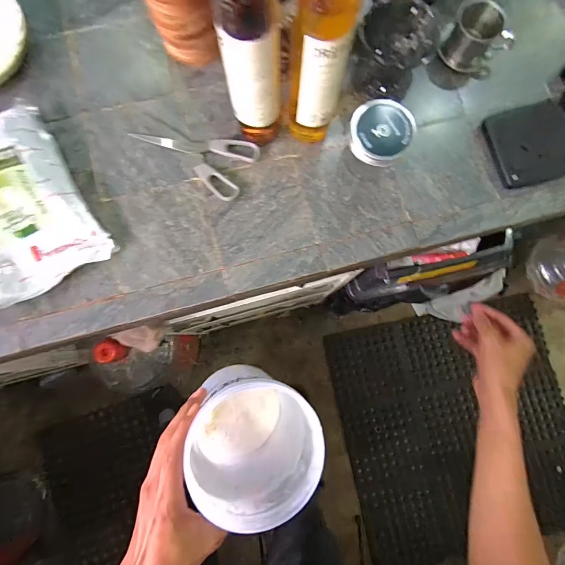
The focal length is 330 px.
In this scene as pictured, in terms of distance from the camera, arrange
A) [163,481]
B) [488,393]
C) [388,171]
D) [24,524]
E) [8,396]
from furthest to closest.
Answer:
[8,396] > [24,524] > [388,171] > [488,393] > [163,481]

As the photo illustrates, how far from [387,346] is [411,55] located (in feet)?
3.873

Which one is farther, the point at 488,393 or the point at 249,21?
the point at 488,393

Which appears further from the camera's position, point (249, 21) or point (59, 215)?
point (59, 215)

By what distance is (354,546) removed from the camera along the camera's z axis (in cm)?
127.3

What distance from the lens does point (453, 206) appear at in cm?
51.4

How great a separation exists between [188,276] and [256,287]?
10.1 cm

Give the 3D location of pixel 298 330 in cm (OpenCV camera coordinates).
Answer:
(7.3, 21.2, 146.4)

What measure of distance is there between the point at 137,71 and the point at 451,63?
0.529 metres

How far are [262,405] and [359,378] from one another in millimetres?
1081

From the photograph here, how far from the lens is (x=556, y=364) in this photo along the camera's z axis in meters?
1.481

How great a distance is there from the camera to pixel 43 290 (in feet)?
1.556

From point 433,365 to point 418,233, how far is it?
1115 millimetres

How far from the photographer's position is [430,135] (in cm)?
52.3

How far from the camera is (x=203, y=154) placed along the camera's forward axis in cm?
52.1

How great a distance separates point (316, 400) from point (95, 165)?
1230 mm

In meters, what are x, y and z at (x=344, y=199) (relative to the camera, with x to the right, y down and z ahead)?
(0.099, -0.131, 0.523)

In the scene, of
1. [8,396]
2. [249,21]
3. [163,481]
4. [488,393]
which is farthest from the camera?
[8,396]

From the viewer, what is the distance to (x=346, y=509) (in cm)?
131.0

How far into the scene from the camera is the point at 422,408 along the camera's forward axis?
140.9 centimetres

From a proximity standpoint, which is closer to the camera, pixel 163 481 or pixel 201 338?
pixel 163 481

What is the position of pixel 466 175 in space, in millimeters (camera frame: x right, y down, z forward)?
(296, -172, 526)

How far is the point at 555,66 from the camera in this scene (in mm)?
546
